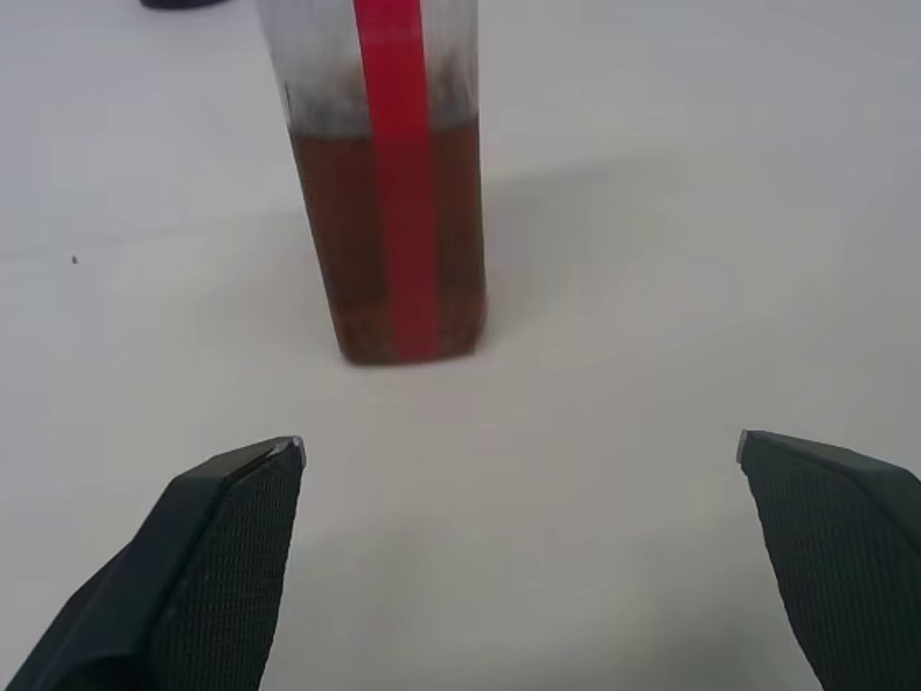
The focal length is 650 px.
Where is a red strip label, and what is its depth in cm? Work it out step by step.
Pixel: (399, 131)
Edges: (377, 181), (433, 175)
Size in the image = sqrt((433 - 377)**2 + (181 - 175)**2) = 56 px
Real size ~ 1.3 cm
Distance = focal length * real size / size in the image = 650 * 1.3 / 56 = 15.1 cm
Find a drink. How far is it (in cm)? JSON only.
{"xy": [336, 165], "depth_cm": 15.1}
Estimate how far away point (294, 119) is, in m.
0.147
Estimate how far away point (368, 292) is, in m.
0.172
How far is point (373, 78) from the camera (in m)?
0.138
